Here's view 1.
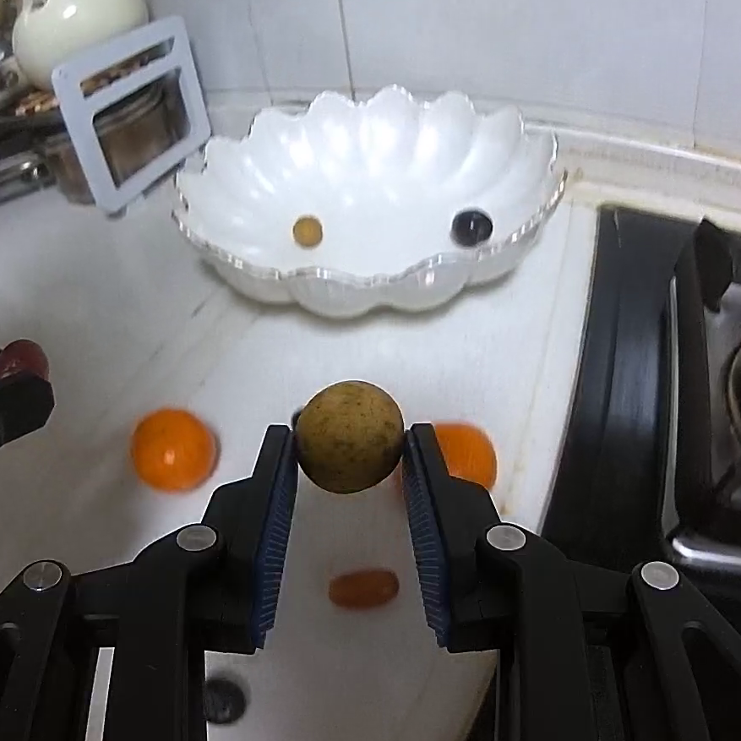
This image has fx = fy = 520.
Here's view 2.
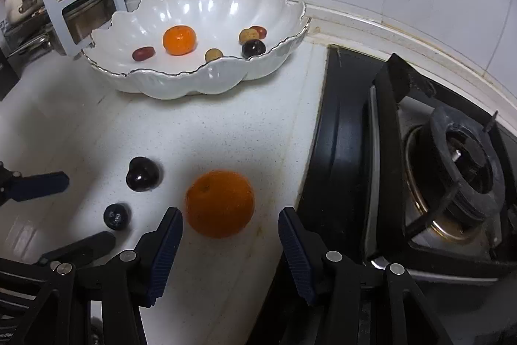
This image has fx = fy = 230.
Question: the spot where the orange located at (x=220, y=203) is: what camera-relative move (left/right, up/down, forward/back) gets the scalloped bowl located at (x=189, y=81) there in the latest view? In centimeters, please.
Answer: right: 2.7, down: 8.7 and back: 4.6

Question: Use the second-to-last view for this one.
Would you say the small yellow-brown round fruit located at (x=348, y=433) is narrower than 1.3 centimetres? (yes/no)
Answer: no

